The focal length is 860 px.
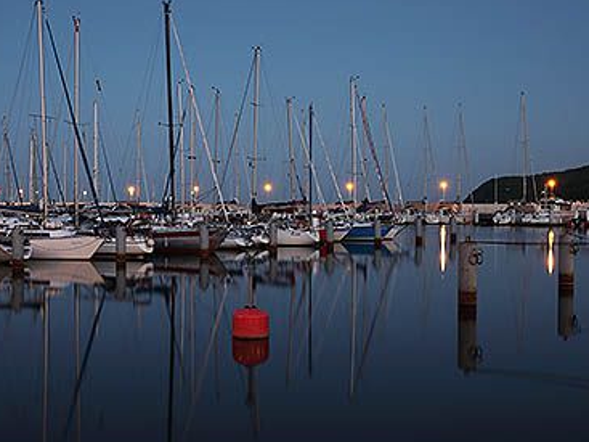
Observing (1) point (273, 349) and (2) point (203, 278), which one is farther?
(2) point (203, 278)

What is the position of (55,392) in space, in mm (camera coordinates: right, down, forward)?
(-3759, 2701, 13301)

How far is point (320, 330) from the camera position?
20208 millimetres

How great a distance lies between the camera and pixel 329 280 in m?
32.4

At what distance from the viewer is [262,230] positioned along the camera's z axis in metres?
49.2

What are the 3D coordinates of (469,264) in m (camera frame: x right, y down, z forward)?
(4.09, 1.02, 20.34)

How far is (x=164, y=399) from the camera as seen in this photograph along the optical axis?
42.6 feet

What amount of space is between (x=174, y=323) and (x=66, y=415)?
9134 mm

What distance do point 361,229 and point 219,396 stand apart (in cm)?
4389

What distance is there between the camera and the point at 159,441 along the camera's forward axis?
34.8ft

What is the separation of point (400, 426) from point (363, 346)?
6764 millimetres

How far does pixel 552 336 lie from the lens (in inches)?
763

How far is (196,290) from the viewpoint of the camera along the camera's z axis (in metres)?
28.4

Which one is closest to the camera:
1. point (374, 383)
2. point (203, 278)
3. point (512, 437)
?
point (512, 437)

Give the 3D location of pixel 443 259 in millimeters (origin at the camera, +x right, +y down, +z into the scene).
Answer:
(8018, 2084, 46654)

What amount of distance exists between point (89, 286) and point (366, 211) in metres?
50.6

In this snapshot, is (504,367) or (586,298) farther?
(586,298)

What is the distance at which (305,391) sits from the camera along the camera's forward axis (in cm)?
1346

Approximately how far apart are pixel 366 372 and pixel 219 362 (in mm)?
2738

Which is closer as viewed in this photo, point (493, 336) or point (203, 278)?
point (493, 336)

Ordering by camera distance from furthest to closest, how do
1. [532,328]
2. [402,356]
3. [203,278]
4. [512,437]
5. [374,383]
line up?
[203,278], [532,328], [402,356], [374,383], [512,437]

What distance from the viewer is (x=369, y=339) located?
19.0m

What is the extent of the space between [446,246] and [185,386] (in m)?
48.1
